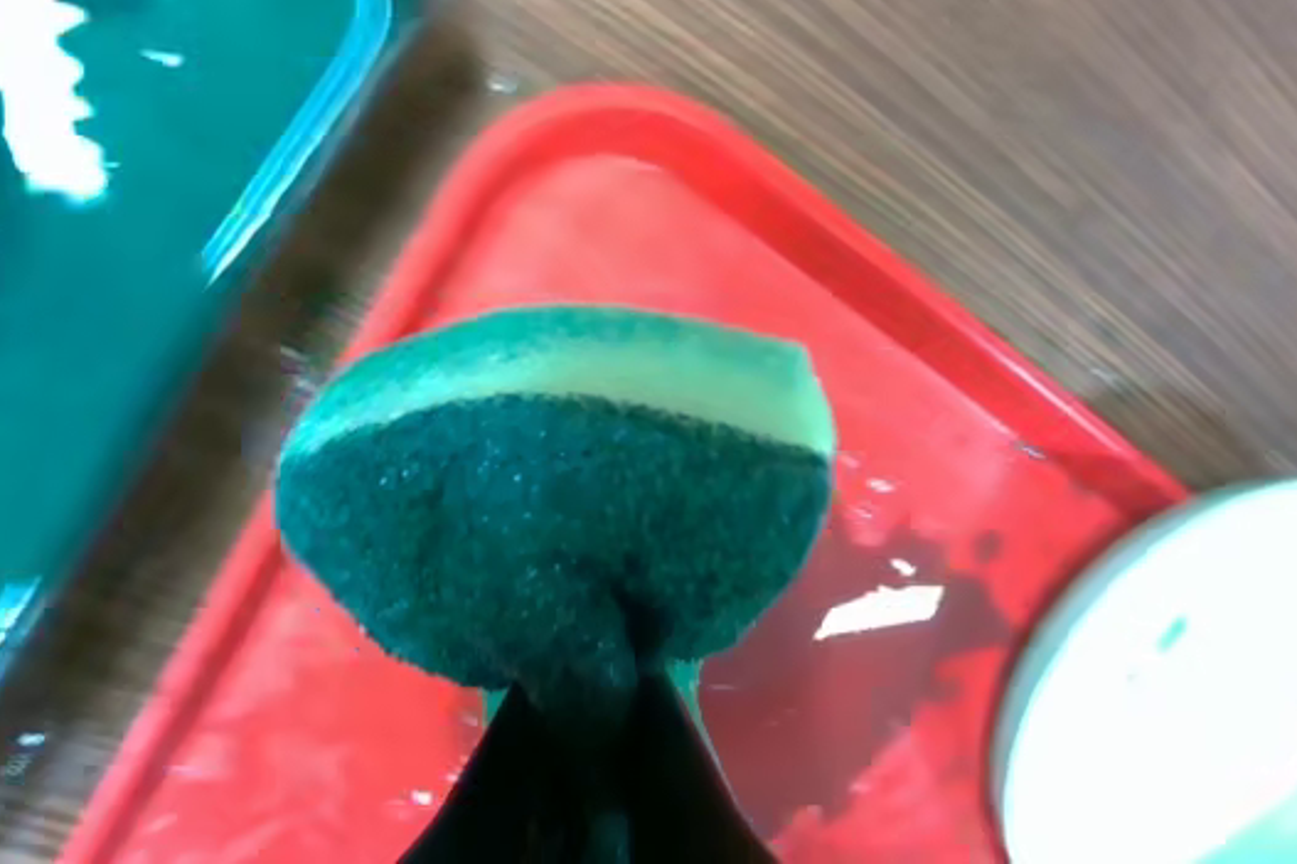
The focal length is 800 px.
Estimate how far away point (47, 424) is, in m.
0.179
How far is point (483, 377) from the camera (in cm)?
7.4
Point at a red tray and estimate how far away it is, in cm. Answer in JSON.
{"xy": [614, 200], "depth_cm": 20.7}
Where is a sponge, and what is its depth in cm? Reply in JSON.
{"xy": [554, 468], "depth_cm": 7.5}
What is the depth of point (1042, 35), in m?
0.238
